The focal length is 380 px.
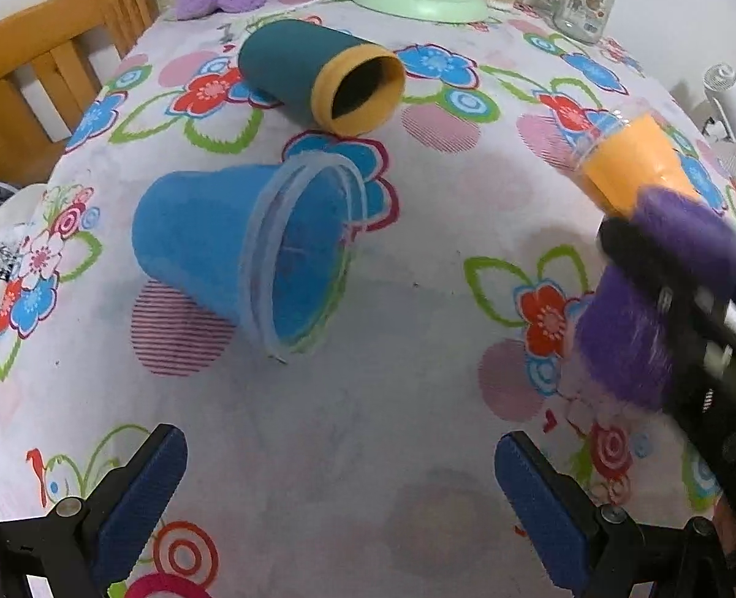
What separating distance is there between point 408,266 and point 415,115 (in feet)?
0.415

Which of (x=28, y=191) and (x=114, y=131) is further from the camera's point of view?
(x=28, y=191)

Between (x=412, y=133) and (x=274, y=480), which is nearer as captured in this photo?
(x=274, y=480)

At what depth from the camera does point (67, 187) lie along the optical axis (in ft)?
0.663

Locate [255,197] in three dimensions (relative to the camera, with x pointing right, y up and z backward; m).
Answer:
(-0.033, 0.031, -0.106)

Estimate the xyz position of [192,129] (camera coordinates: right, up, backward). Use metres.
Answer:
(-0.122, 0.123, -0.228)

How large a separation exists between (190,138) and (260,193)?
168mm

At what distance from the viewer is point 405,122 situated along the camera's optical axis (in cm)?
23.4

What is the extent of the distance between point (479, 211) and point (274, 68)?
15.3 centimetres

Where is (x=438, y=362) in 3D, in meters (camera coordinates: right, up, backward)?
(0.031, -0.027, -0.161)

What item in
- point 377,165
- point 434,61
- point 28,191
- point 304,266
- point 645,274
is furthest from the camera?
point 28,191

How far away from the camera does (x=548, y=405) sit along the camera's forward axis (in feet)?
0.504

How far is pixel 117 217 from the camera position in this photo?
0.190m

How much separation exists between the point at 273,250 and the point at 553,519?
0.103 m

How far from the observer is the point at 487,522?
0.426 ft

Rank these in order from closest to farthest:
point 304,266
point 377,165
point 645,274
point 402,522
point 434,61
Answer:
point 645,274 < point 402,522 < point 304,266 < point 377,165 < point 434,61

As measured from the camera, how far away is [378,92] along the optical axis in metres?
0.229

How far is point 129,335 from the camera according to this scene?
15.7 centimetres

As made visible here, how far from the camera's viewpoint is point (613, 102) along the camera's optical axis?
29.3 centimetres

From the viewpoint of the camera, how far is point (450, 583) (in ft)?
0.386

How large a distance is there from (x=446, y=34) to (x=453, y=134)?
7.50 inches

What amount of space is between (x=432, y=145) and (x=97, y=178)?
0.231 m

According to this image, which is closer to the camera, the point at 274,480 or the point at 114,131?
the point at 274,480
